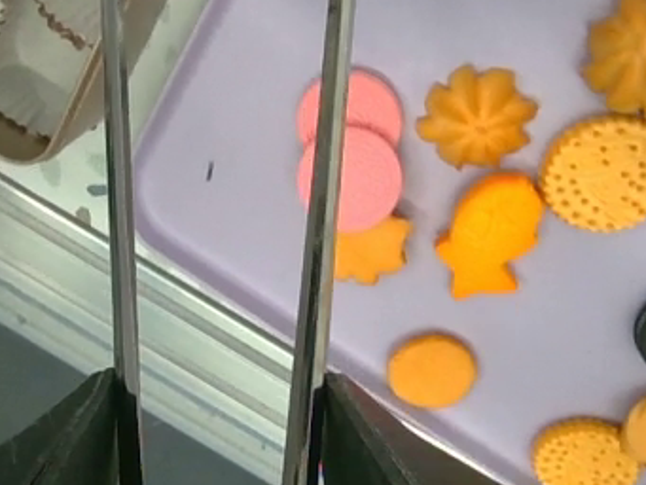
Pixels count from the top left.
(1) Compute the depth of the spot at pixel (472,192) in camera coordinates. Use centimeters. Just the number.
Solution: 31.9
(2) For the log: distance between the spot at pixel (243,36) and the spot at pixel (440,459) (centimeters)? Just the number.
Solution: 25.3
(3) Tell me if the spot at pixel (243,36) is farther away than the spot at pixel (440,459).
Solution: Yes.
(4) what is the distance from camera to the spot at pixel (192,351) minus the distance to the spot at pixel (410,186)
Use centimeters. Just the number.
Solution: 6.6
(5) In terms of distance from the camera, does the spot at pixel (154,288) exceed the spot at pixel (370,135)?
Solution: Yes.
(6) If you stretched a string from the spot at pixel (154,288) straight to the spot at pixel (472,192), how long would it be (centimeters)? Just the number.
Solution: 17.1
